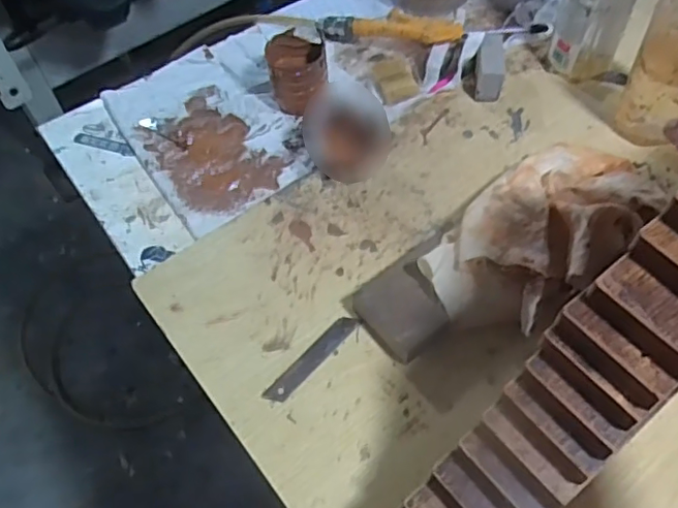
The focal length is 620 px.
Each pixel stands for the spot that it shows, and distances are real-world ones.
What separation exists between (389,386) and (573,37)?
0.419 meters

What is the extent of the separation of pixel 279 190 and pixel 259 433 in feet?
0.804

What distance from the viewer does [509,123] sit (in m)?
0.654

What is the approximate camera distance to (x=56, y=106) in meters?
1.537

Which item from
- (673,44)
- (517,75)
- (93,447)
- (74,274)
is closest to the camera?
(673,44)

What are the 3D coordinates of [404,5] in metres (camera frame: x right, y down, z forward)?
(0.083, -0.314, 0.777)

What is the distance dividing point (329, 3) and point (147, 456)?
1.010 m

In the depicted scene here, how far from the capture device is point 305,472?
456 millimetres

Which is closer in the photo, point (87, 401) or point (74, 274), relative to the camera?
point (87, 401)

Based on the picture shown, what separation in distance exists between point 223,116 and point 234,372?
1.022 ft

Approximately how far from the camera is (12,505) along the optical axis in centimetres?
128.7

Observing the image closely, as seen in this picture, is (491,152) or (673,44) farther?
(491,152)

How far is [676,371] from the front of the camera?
28.8cm

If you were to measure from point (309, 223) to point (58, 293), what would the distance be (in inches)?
46.70

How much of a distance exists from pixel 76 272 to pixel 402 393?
1.278 metres

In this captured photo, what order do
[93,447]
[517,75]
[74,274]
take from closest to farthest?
1. [517,75]
2. [93,447]
3. [74,274]

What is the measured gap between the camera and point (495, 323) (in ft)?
1.652

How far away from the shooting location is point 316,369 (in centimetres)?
50.0

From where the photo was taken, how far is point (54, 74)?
1491 millimetres

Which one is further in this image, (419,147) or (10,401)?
(10,401)

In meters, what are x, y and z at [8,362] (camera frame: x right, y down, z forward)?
(-0.788, 0.260, 1.466)

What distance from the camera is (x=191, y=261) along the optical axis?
569mm

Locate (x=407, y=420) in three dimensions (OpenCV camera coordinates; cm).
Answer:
(5.3, 12.8, 47.5)
